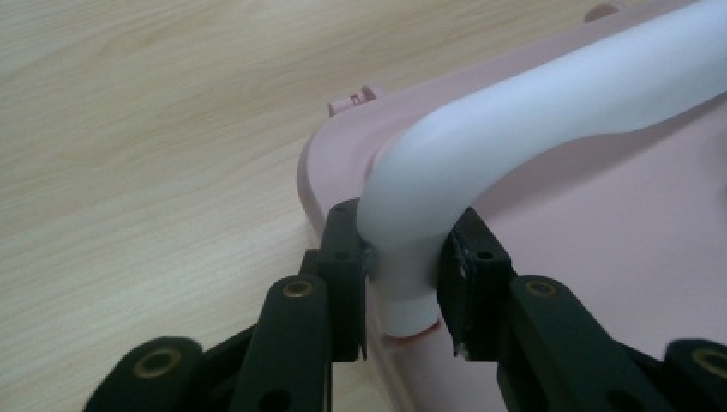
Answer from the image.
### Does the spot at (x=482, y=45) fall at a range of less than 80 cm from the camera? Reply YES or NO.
YES

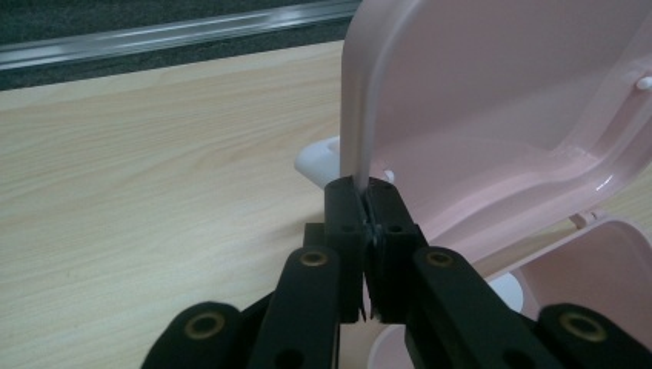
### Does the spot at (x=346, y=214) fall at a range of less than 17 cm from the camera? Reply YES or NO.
YES

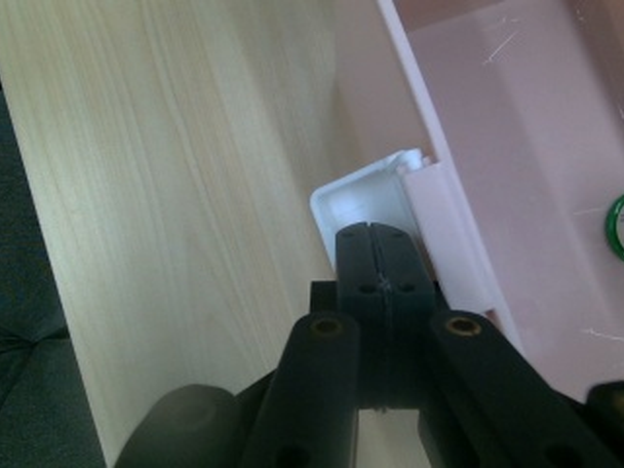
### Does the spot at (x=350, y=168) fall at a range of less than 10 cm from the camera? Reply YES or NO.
NO

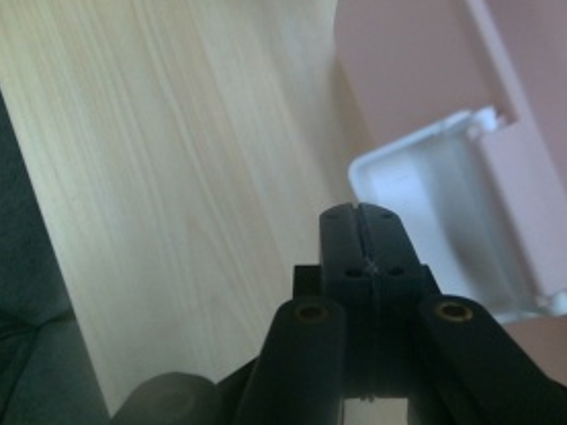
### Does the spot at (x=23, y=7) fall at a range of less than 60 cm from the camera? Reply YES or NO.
YES

